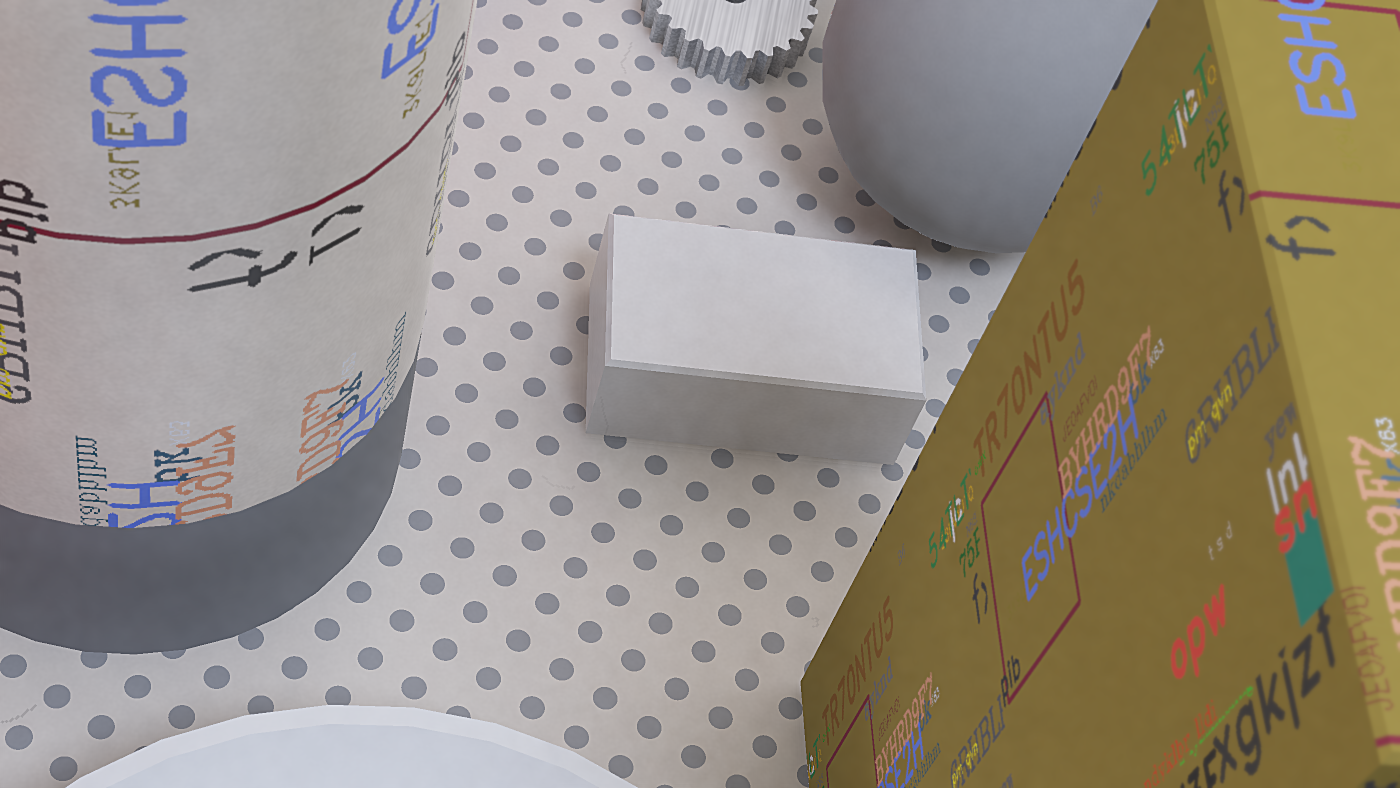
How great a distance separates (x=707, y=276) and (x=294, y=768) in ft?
0.372

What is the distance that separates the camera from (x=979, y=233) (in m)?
0.400

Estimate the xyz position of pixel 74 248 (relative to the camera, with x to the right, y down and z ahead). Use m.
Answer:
(-0.074, -0.017, 0.264)

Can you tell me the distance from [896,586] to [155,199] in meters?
0.120

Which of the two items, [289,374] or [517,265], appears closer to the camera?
[289,374]

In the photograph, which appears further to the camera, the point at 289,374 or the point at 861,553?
the point at 861,553

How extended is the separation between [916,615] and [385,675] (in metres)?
0.095

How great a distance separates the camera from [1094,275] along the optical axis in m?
0.250

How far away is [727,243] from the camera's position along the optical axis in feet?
1.280

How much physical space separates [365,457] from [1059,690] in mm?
130

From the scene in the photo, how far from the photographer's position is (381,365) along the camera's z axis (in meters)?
0.322

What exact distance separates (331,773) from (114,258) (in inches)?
3.70

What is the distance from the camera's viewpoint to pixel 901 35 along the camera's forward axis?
0.386 m

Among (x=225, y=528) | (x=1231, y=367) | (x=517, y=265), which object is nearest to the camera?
(x=1231, y=367)

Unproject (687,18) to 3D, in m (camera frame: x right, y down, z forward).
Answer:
(-0.002, -0.073, 0.438)

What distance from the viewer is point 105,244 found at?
26.4cm

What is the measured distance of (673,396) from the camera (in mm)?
380

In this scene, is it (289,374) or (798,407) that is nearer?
(289,374)

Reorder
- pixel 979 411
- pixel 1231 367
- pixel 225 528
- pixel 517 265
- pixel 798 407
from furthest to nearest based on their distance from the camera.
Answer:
pixel 517 265
pixel 798 407
pixel 225 528
pixel 979 411
pixel 1231 367

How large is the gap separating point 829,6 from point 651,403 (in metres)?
0.117

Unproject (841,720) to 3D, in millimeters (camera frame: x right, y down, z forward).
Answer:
(22, 50, 344)

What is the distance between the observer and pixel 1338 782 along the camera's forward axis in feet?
0.614

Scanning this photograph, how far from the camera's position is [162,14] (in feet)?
0.764
